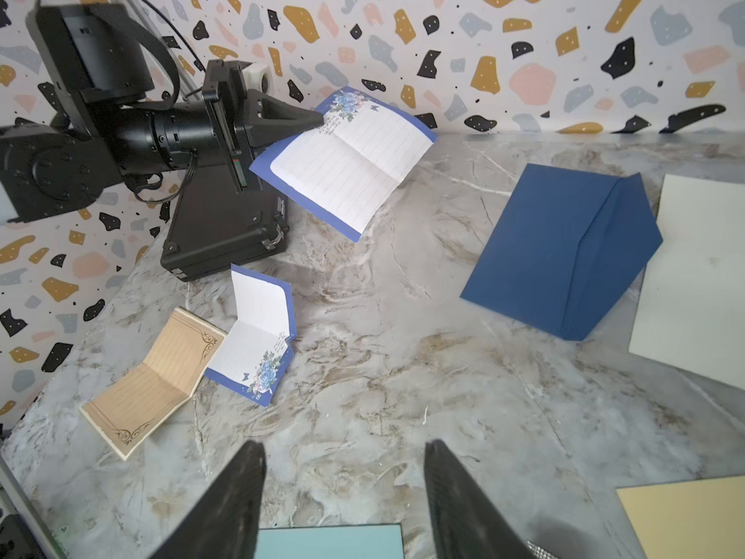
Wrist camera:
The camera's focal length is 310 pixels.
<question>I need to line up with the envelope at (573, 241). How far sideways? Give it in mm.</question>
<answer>For the envelope at (573, 241): 263 millimeters right.</answer>
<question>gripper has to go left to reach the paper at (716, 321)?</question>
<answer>No.</answer>
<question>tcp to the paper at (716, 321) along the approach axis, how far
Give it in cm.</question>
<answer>Close to 17.9 centimeters.</answer>
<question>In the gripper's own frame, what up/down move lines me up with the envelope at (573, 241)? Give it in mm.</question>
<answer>It's 40 millimeters down.</answer>
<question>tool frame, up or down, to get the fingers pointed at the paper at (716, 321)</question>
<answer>It's down in the gripper's frame.</answer>
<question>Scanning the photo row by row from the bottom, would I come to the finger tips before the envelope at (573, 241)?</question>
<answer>Yes.</answer>
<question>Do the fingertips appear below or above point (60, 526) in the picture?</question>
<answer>In the picture, the fingertips are above point (60, 526).</answer>
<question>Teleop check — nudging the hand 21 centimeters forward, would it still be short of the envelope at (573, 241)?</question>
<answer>Yes.</answer>
